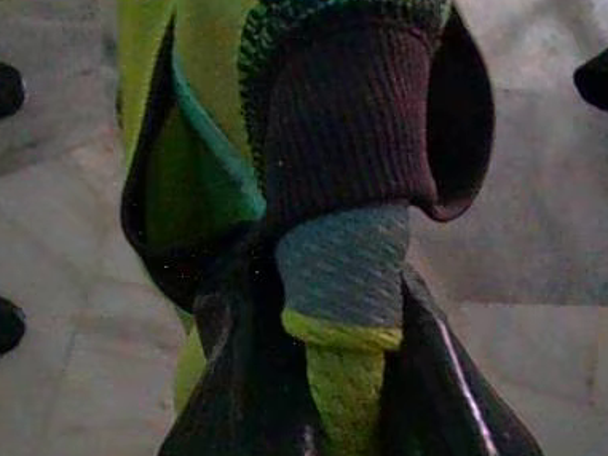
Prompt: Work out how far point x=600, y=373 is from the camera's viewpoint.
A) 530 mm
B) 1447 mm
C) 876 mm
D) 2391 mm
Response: C)

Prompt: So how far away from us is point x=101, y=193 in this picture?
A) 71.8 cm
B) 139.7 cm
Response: A)

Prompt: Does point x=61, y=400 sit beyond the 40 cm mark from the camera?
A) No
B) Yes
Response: B)

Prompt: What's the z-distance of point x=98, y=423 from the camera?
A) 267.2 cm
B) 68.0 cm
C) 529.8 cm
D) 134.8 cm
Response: B)

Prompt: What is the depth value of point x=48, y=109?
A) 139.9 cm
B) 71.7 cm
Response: B)

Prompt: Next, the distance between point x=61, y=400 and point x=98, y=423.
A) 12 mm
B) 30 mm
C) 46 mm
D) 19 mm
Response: C)

